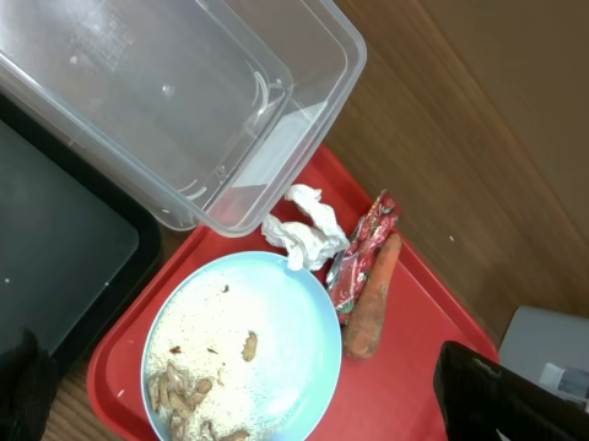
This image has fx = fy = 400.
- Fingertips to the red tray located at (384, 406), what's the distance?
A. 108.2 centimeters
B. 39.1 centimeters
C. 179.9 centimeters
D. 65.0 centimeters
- B
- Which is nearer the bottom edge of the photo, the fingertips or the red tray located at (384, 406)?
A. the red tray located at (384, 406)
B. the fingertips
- A
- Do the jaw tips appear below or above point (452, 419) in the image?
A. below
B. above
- B
